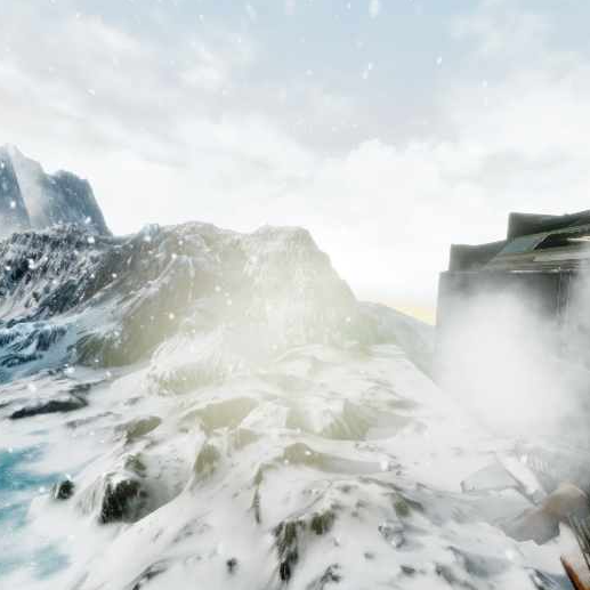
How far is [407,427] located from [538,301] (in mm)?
3181

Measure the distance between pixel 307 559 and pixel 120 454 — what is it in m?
4.14

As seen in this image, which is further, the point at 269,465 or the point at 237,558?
the point at 269,465

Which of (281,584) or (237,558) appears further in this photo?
(237,558)

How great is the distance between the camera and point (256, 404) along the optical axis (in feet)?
24.1

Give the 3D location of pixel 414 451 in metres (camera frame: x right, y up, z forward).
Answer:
(1.89, -2.45, 5.62)

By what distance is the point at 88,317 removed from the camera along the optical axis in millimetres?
13550

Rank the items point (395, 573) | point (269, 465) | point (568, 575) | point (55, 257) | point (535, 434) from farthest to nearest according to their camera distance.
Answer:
point (55, 257), point (535, 434), point (269, 465), point (568, 575), point (395, 573)

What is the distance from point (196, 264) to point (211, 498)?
12360mm

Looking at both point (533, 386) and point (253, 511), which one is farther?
point (533, 386)

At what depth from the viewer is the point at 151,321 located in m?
13.3

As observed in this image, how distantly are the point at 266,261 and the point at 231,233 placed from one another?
5.55 metres

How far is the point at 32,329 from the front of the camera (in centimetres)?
1241

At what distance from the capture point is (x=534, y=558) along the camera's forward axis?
3270 mm

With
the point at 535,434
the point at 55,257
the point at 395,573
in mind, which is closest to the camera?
the point at 395,573

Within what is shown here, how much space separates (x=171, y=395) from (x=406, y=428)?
249 inches

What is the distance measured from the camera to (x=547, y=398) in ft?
18.7

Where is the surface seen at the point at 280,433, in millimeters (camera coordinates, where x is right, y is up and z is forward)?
(-212, -2178, 5827)

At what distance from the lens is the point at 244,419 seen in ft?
22.9

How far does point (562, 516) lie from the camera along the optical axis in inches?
145

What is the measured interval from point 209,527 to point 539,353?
568cm

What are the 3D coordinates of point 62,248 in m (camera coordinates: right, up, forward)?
(-11.71, 2.37, 19.49)

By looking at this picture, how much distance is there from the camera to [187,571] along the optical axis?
11.8 ft
